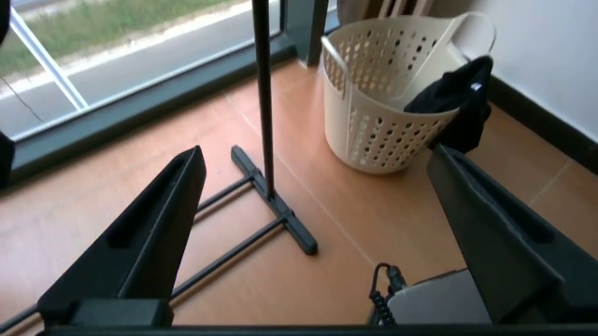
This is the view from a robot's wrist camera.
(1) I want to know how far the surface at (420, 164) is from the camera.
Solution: The camera is separated from the surface at (420, 164) by 1.011 m.
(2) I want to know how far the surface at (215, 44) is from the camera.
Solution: The camera is separated from the surface at (215, 44) by 1.124 m.
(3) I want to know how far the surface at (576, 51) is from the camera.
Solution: The camera is separated from the surface at (576, 51) by 0.942 m.
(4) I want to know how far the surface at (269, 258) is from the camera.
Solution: The camera is separated from the surface at (269, 258) by 0.815 m.
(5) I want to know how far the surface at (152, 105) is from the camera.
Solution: The camera is separated from the surface at (152, 105) by 1.031 m.
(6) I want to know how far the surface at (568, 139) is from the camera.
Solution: The camera is separated from the surface at (568, 139) by 1.063 m.
